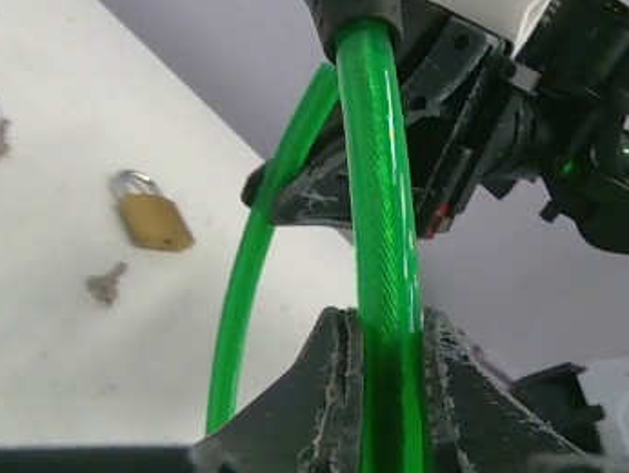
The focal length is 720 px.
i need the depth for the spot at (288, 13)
755 mm

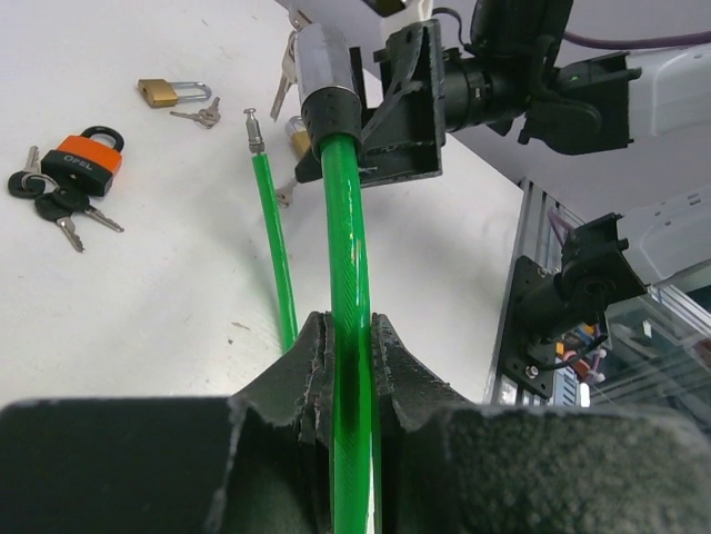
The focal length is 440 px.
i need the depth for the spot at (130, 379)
290 mm

